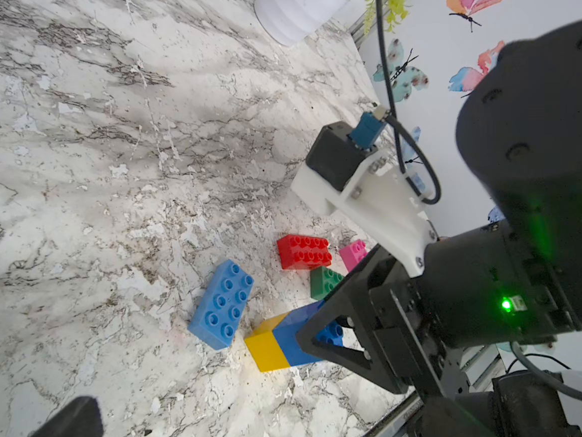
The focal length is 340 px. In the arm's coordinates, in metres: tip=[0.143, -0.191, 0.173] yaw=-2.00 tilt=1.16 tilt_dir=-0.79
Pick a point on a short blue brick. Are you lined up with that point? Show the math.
Short blue brick: pixel (220, 310)
Going straight down, the gripper lands at: (83, 430)
Error right in the picture ≈ 0.077 m
Error up in the picture ≈ 0.079 m
Picture right, in the arm's axes = (cos(yaw), sin(yaw)) = (cos(-2.00), sin(-2.00)) = (-0.416, -0.909)
Picture up, in the arm's axes = (-sin(yaw), cos(yaw)) = (0.909, -0.416)
Move = error right × picture right + error up × picture up = 0.077 × (-0.416, -0.909) + 0.079 × (0.909, -0.416) = (0.040, -0.103) m
New position = tip + move = (0.143, -0.191) + (0.040, -0.103) = (0.183, -0.294) m
Length of the move = √(0.040² + (-0.103)²) = 0.110 m
Lined up (within 0.02 m)? 0.110 ≥ 0.02, so no
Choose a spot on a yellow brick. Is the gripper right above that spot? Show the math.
Yellow brick: pixel (263, 346)
Going straight down, the gripper lands at: (83, 430)
Error right in the picture ≈ 0.120 m
Error up in the picture ≈ 0.059 m
Picture right, in the arm's axes = (cos(yaw), sin(yaw)) = (cos(-2.00), sin(-2.00)) = (-0.416, -0.909)
Picture up, in the arm's axes = (-sin(yaw), cos(yaw)) = (0.909, -0.416)
Move = error right × picture right + error up × picture up = 0.120 × (-0.416, -0.909) + 0.059 × (0.909, -0.416) = (0.004, -0.134) m
New position = tip + move = (0.143, -0.191) + (0.004, -0.134) = (0.147, -0.325) m
Length of the move = √(0.004² + (-0.134)²) = 0.134 m
Lined up (within 0.02 m)? 0.134 ≥ 0.02, so no
